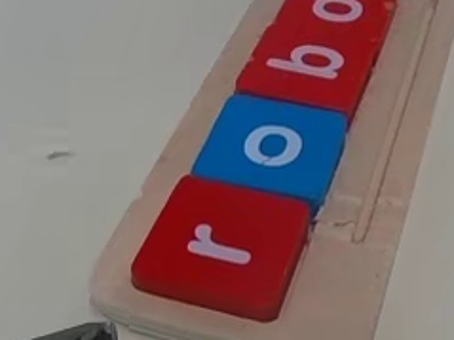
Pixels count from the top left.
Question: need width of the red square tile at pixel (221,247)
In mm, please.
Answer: 32 mm

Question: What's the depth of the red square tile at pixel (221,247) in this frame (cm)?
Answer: 15.9 cm

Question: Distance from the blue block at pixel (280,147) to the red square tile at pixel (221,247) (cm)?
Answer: 3.5 cm

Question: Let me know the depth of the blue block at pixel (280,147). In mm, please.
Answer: 181 mm

